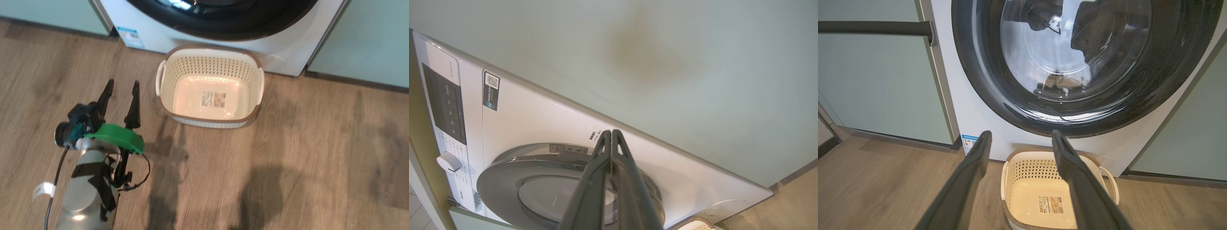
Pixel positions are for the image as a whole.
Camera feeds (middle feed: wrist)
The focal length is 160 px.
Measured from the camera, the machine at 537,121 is 27.0 centimeters away.
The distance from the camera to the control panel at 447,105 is 26.0 centimeters.
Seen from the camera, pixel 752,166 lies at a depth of 30.8 centimeters.
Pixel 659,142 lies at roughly 28.4 centimeters from the camera.
